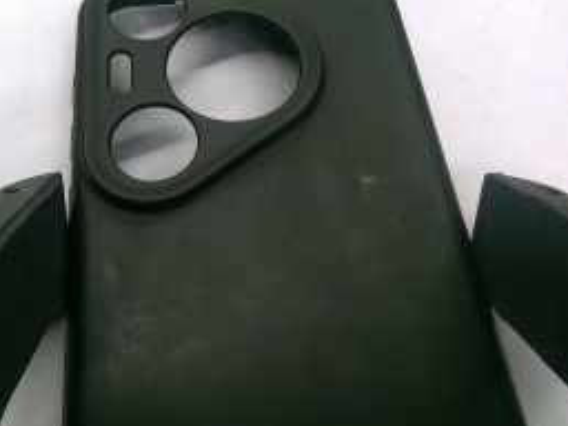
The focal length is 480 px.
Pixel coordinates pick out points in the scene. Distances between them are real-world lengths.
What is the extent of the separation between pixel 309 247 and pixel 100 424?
0.047 m

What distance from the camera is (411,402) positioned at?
3.25 inches

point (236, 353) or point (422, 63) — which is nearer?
point (236, 353)

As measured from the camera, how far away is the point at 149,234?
8.8 cm

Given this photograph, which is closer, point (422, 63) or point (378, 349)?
point (378, 349)

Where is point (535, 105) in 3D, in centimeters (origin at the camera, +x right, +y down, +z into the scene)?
(5.9, -2.6, 12.1)

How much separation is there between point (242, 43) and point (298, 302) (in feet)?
0.223

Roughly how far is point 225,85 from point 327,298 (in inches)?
2.29

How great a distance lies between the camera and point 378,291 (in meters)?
0.089

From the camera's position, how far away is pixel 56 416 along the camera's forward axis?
0.085 meters

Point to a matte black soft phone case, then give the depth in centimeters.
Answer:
(271, 249), 8.9 centimeters

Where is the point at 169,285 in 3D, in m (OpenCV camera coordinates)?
(-0.021, 0.013, 0.085)

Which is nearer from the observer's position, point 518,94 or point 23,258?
point 23,258

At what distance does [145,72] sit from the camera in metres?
0.099

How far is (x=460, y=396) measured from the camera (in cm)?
8.4

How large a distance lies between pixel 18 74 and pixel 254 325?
3.36 inches

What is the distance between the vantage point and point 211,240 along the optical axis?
8.9 cm

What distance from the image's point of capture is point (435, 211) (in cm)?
9.6
